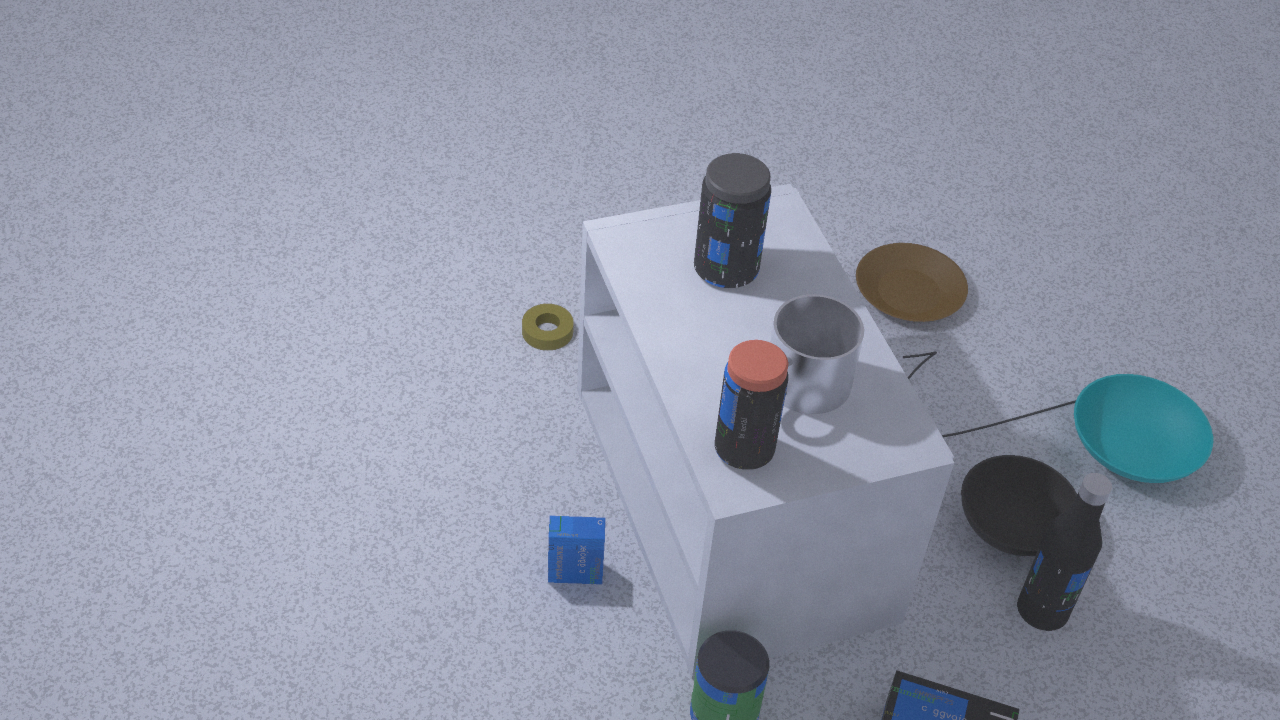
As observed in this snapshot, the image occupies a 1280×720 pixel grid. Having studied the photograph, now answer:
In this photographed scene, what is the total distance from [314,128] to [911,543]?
1.14 metres

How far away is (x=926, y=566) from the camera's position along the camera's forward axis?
1.80 meters

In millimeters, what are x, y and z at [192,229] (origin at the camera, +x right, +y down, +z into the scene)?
(-615, -179, 2120)

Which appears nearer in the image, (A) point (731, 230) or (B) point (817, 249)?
(A) point (731, 230)

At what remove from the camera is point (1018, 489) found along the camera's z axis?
6.133 ft

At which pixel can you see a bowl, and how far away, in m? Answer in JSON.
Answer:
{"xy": [1142, 428], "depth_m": 1.958}

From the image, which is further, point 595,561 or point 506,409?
point 506,409

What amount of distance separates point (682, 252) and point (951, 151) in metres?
0.76

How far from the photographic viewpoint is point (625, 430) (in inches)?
74.62

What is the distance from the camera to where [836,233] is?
2.18 metres

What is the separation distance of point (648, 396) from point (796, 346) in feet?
0.69

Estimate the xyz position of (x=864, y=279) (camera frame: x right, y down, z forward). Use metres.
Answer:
(0.305, -0.109, 2.099)

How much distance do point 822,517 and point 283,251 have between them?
0.93m

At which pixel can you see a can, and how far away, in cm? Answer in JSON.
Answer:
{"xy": [729, 677], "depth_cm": 156.0}

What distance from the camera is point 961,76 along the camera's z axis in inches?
96.41

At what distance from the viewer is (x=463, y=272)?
209.1 cm

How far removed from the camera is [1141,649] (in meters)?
1.74

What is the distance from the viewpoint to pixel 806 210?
1778 millimetres

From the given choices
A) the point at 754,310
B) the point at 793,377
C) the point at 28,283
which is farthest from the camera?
the point at 28,283
